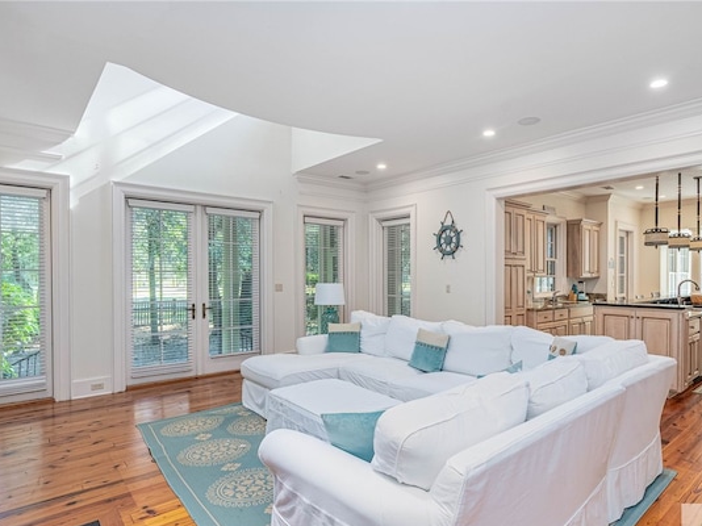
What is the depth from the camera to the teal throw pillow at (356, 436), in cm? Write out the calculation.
Edge pixels: (321, 414), (382, 414)
Physical span across the view ≈ 24.1 cm
Span in the image = 382 − 321 = 61 px
Focal length ≈ 430 px
Depth = focal length × physical span / span in the image = 430 × 24.1 / 61 = 169.9 cm
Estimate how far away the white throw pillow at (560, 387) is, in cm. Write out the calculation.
Edge pixels: (527, 411), (588, 382)
Physical span across the view ≈ 30.8 cm
Span in the image = √((588 − 527)² + (411 − 382)²) = 68 px
Depth = focal length × physical span / span in the image = 430 × 30.8 / 68 = 194.8 cm
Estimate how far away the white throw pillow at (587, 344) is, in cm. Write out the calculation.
Edge pixels: (564, 338), (616, 340)
Physical span across the view ≈ 37.9 cm
Span in the image = √((616 − 564)² + (340 − 338)²) = 52 px
Depth = focal length × physical span / span in the image = 430 × 37.9 / 52 = 313.4 cm
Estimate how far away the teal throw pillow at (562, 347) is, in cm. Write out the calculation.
Edge pixels: (549, 348), (576, 348)
Physical span across the view ≈ 19.8 cm
Span in the image = 576 − 549 = 27 px
Depth = focal length × physical span / span in the image = 430 × 19.8 / 27 = 315.3 cm
